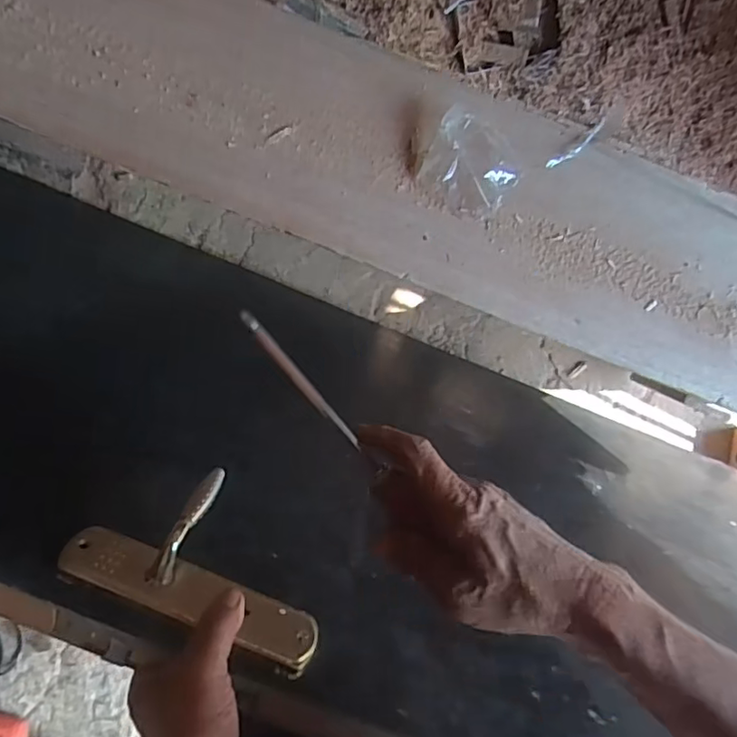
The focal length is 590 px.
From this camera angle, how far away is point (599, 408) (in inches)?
45.09

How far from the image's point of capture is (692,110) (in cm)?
102.1

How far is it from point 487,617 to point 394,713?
0.16m

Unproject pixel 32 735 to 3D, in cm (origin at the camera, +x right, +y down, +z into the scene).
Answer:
(-69.1, 75.4, 121.0)

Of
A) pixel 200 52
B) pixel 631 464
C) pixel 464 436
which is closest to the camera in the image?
pixel 200 52

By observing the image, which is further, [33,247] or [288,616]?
[33,247]

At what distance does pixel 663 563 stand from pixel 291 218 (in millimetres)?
615

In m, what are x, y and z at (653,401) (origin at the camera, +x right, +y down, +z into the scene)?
(0.552, 0.064, 1.141)

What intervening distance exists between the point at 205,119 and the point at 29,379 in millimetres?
335

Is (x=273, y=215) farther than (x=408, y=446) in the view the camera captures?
Yes

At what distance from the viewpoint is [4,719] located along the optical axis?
1.19m

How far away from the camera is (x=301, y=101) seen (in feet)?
1.33

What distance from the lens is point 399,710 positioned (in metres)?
0.43

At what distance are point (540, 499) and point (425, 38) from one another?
76.9cm

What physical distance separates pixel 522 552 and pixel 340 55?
0.34 m

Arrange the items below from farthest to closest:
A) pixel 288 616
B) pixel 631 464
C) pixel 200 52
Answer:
pixel 631 464 → pixel 288 616 → pixel 200 52

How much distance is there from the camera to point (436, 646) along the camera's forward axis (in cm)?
48.0

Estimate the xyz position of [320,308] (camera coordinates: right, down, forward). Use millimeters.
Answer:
(-91, -114, 1111)

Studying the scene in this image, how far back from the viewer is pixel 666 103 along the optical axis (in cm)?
102.2

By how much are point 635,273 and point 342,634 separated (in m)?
0.35

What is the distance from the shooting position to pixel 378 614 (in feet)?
1.60

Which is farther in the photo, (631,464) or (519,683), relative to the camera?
(631,464)

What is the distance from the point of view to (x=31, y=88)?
0.41 m
